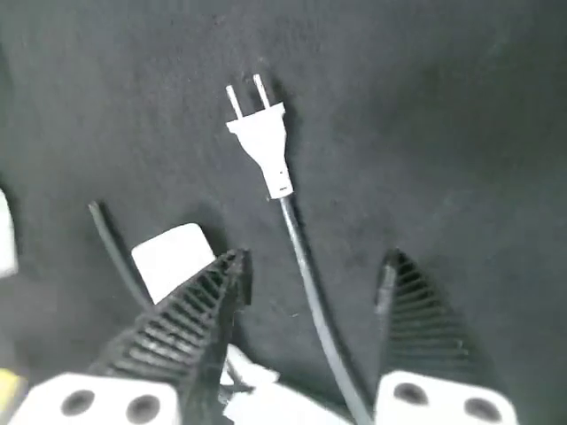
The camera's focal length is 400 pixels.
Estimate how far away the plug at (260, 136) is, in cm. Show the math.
Real size ≈ 2.0 cm
Opposite edges: (238, 139), (286, 134)
Size in the image = sqrt((286 - 238)^2 + (139 - 134)^2) = 48 px
Depth = focal length * real size / size in the image = 400 * 2.0 / 48 = 16.7 cm
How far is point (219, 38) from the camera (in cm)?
17.6
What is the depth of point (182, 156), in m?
0.193
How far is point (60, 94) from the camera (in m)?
0.211
